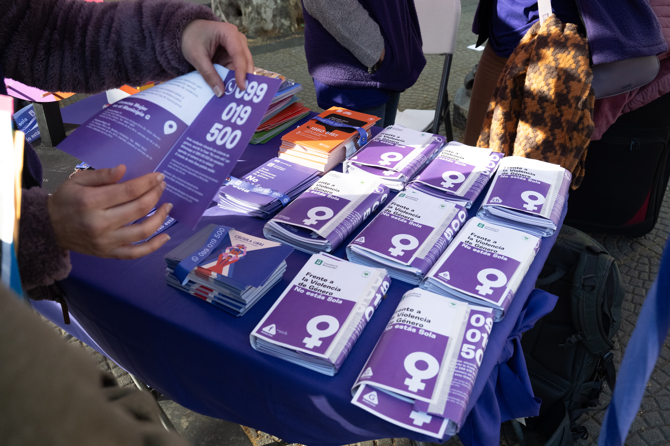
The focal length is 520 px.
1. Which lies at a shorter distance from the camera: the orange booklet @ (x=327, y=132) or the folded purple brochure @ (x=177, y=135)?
the folded purple brochure
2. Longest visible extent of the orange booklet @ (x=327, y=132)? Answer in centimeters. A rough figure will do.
around 19 centimetres
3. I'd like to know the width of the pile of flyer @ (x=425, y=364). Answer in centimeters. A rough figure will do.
around 15 centimetres
